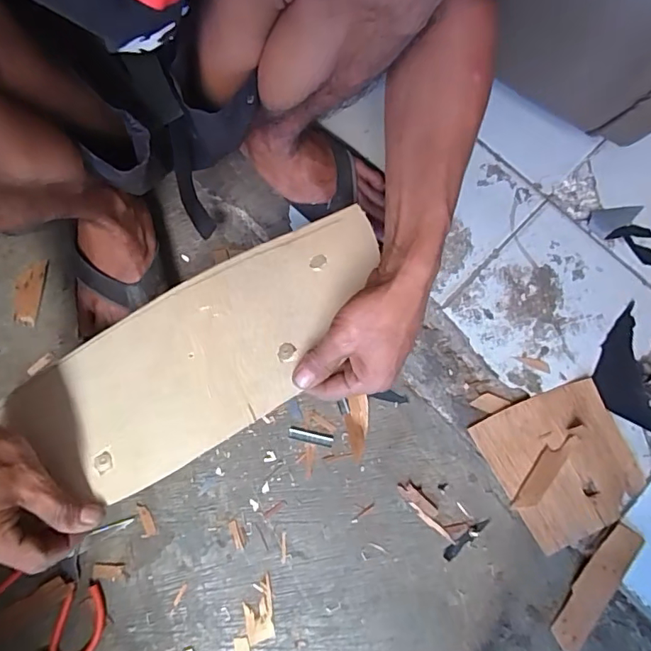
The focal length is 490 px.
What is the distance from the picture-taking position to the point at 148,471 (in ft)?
1.29

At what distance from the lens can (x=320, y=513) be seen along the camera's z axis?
54.5 cm

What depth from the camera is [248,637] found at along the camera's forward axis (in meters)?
0.51

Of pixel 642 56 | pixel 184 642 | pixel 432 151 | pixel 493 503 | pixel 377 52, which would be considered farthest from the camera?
pixel 493 503

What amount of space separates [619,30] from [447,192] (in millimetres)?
264

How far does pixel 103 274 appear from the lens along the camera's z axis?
1.764 ft

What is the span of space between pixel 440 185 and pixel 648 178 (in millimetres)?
458

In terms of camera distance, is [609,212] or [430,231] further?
[609,212]

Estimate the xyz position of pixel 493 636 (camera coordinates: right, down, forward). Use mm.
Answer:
(176, 327, 526)

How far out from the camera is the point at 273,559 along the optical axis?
52.9cm

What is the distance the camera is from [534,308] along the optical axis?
23.65 inches

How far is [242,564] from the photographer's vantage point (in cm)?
52.6

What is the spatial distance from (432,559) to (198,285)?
38.7cm

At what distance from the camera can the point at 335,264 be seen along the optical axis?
17.99 inches

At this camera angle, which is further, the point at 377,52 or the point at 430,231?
the point at 430,231

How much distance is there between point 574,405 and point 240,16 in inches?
20.52

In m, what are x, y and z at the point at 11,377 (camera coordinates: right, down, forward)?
(-0.361, 0.060, 0.551)

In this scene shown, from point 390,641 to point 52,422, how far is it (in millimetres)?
406

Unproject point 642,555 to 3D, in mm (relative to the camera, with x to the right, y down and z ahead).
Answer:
(344, 250, 548)

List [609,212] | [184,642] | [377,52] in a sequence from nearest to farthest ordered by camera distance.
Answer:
[377,52] → [184,642] → [609,212]

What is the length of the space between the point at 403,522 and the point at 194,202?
1.387 feet

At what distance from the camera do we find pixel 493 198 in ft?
2.07

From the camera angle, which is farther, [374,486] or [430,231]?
[374,486]
